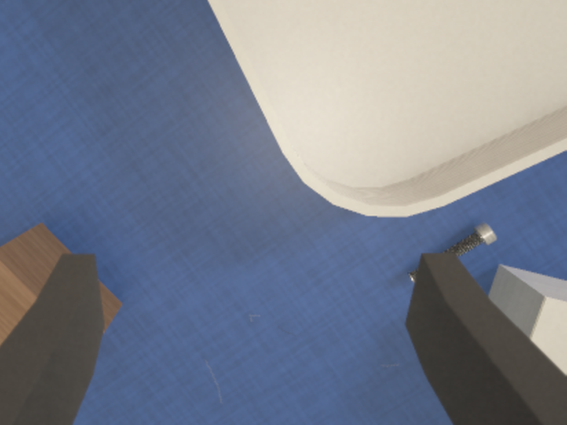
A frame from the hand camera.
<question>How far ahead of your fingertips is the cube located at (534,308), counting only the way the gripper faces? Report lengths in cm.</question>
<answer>The cube located at (534,308): 5.2 centimetres.</answer>
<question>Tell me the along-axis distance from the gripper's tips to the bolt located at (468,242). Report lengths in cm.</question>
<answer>Approximately 8.8 centimetres.</answer>
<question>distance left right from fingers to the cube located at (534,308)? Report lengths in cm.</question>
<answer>11.0 centimetres to the right to line up with the cube located at (534,308).</answer>
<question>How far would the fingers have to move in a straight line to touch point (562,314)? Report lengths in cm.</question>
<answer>It's 13.8 centimetres.</answer>
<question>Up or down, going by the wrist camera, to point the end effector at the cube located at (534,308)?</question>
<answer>Go down to aim at the cube located at (534,308).</answer>
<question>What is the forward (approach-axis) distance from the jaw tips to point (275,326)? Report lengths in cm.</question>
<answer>Approximately 8.4 centimetres.</answer>
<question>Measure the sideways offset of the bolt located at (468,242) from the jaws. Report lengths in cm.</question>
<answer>Maybe 9.8 centimetres to the right.</answer>
